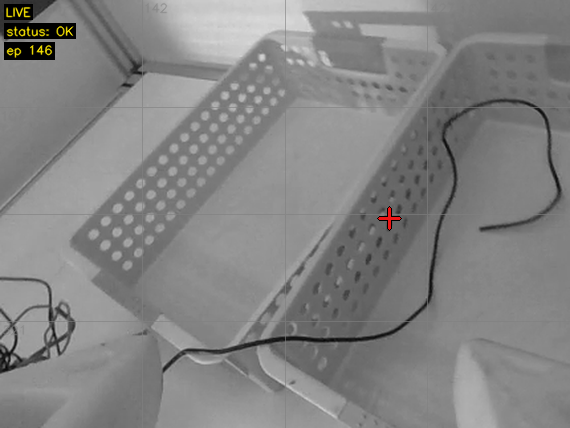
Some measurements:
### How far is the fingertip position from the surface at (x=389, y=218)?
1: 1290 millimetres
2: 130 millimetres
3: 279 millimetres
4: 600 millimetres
3

